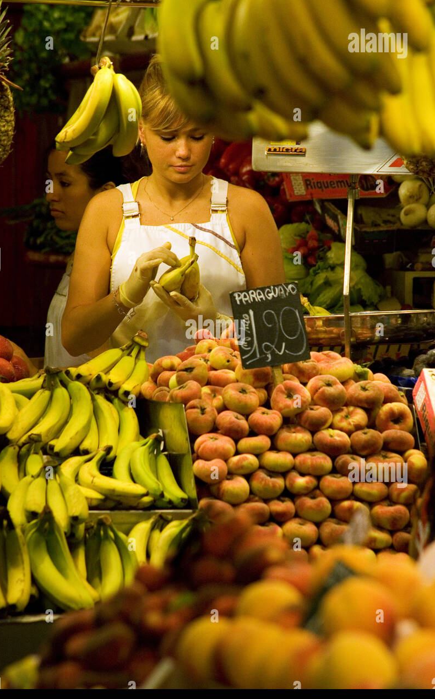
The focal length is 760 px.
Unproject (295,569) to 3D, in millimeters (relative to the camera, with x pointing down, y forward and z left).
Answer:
(261, 901, -92)

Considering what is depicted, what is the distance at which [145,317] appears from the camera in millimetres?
3110

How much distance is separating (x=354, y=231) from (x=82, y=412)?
3.35 m

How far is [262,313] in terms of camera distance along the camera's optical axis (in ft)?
6.74

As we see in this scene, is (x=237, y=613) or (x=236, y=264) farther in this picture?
(x=236, y=264)

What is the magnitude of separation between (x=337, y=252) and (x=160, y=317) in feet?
7.51

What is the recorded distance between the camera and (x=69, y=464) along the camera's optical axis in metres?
2.01

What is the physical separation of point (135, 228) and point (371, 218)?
247cm

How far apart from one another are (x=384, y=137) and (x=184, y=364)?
108 cm

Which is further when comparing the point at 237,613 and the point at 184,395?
the point at 184,395

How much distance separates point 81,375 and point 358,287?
3045 millimetres

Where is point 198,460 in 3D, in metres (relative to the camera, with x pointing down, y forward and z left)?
(0.28, 1.92, 0.05)

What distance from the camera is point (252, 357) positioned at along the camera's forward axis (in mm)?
2022

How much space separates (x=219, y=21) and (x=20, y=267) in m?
5.93

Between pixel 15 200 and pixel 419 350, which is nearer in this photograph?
pixel 419 350

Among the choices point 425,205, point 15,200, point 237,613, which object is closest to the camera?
point 237,613

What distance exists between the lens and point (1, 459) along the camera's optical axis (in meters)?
2.00

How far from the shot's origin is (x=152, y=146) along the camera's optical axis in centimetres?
298

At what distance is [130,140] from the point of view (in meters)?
2.88

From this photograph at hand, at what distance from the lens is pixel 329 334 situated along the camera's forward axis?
10.3 feet

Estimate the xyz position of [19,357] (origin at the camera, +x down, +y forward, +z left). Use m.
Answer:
(0.03, 3.15, 0.82)

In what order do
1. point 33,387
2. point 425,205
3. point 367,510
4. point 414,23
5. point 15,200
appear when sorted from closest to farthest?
point 414,23, point 367,510, point 33,387, point 425,205, point 15,200

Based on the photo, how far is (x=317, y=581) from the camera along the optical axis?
0.85 metres
